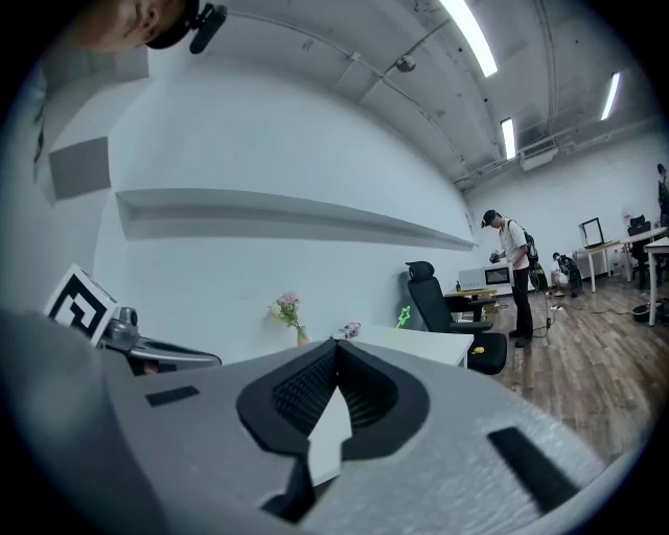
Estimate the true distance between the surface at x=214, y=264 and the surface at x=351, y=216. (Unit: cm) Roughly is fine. 85 cm.
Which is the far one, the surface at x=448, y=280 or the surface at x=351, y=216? The surface at x=448, y=280.
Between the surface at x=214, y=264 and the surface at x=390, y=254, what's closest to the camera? The surface at x=214, y=264.
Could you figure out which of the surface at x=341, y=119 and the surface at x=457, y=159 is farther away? The surface at x=457, y=159.
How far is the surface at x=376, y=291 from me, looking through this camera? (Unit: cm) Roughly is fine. 110 cm.
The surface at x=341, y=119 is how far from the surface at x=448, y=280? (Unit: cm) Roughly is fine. 237 cm.
